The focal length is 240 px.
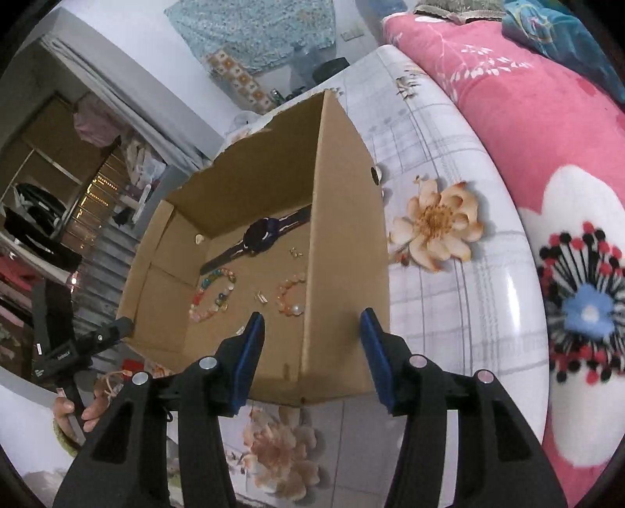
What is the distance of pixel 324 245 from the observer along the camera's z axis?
111mm

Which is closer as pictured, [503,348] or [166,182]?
[503,348]

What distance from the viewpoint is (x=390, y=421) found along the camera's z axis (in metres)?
0.14

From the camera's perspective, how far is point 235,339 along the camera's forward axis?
9.2 centimetres

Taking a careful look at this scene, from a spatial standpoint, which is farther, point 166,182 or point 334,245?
point 166,182

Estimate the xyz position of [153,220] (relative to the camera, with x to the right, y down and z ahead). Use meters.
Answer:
(-0.233, -0.056, 0.300)

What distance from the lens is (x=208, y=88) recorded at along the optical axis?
1.51 m

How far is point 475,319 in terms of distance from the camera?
12.8 cm

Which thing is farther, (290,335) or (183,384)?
(290,335)

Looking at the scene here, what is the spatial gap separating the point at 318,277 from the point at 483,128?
24.3 centimetres

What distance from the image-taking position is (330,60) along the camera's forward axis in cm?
135.5

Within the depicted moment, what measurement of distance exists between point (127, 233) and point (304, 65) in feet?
7.87

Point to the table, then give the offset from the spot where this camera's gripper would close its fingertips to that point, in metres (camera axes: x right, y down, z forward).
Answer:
(449, 312), offset (0.096, 0.001, 0.015)

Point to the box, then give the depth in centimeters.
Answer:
(344, 218), 13.5 centimeters

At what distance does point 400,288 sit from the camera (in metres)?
0.18

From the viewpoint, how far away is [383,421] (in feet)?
0.46

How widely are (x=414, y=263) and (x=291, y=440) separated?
18.9cm

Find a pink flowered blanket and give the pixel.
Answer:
(547, 156)

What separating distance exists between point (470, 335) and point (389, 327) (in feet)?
0.21

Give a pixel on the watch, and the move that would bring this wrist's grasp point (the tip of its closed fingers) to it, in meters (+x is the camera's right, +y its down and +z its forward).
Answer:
(259, 234), offset (-0.063, -0.067, 0.161)

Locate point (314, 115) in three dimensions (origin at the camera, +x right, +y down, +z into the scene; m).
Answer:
(0.004, -0.133, 0.193)
